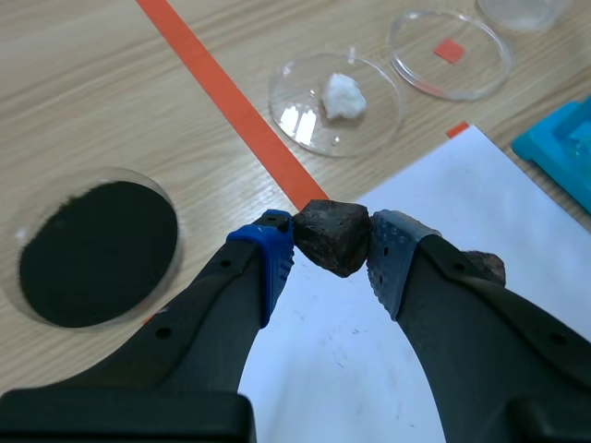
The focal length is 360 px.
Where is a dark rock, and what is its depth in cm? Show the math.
Pixel: (331, 230)
Endpoints: (326, 268), (335, 201)
Span in the image = √((335 − 326)² + (268 − 201)²) = 68 px
Actual span ≈ 2.8 cm
Distance from the camera = focal length × actual span / span in the image = 360 × 2.8 / 68 = 14.8 cm
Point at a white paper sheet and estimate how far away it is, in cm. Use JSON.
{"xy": [333, 373], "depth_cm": 17.5}
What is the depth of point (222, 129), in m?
0.23
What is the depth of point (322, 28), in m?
0.27
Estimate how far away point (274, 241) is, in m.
0.12
